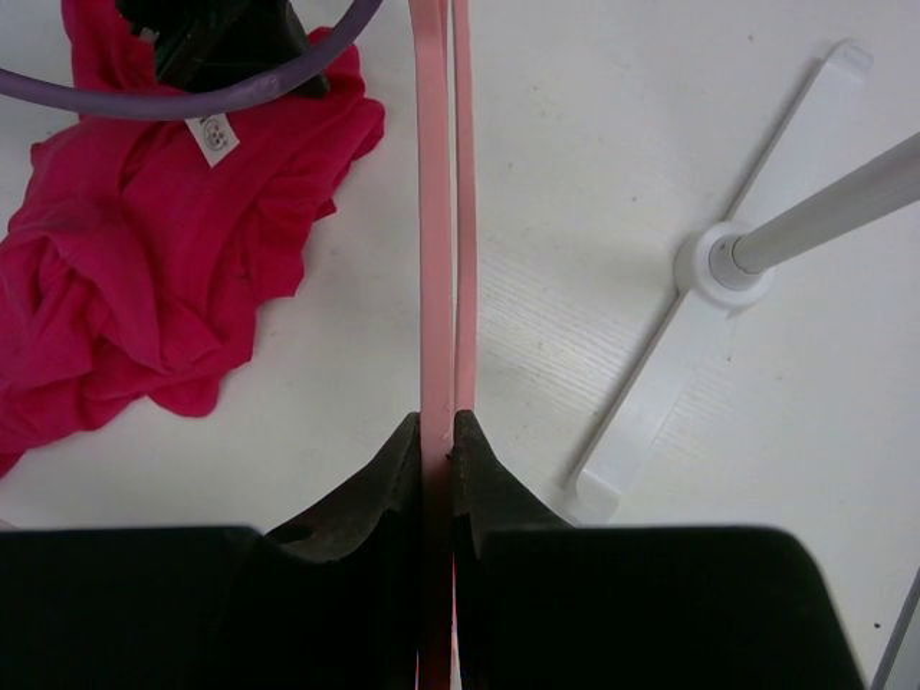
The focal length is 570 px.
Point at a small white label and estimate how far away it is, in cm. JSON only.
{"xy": [212, 130], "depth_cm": 30.4}
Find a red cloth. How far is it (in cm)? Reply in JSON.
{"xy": [141, 255], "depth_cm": 29.1}
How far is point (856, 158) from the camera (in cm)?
39.8
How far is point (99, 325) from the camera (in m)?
0.298
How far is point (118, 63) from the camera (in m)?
0.343
